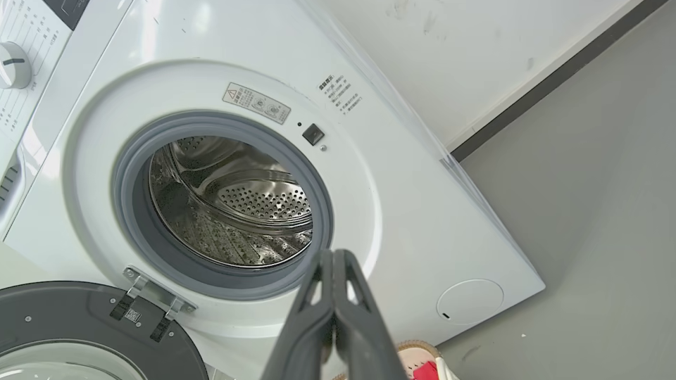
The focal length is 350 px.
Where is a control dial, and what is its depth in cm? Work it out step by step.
Location: (7, 63)
Endpoints: (9, 41), (9, 88)
Size in pixels = 88 - 41 = 47 px
Real size ~ 5.4 cm
Depth = focal length * real size / size in pixels = 350 * 5.4 / 47 = 40.2 cm
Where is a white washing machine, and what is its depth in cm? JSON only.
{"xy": [201, 91], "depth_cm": 42.8}
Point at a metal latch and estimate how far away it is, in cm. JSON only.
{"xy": [148, 288], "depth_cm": 61.4}
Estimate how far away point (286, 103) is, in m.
0.432
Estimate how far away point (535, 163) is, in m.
0.814
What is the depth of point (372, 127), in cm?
42.7
